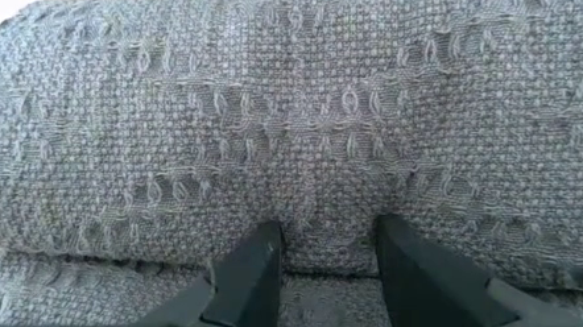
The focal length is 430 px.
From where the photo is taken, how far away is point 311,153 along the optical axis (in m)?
0.106

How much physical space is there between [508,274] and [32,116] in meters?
0.129

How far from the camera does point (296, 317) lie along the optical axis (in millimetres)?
107

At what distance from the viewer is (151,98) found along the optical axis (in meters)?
0.112

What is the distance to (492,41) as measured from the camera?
10.2cm

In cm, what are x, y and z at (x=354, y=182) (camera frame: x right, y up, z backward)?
(1.6, -0.5, -10.6)

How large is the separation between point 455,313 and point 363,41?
69mm

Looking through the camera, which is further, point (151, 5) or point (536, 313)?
point (151, 5)

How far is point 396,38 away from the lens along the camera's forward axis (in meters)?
0.107

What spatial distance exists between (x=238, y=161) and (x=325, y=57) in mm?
34

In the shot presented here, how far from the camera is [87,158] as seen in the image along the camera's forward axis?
0.369 ft

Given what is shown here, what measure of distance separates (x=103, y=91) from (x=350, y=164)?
0.223ft

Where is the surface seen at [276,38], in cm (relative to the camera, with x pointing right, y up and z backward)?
(-0.4, 3.2, -11.1)

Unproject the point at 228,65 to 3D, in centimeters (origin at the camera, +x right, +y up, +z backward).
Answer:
(-1.6, 2.5, -11.1)

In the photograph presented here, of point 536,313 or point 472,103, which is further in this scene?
point 472,103

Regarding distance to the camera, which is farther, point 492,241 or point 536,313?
point 492,241

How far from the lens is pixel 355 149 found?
0.104m

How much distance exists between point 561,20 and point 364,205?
0.065 m

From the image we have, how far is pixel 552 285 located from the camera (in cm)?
9.8

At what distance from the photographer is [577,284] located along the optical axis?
0.317 ft

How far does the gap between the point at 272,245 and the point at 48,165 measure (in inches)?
2.67
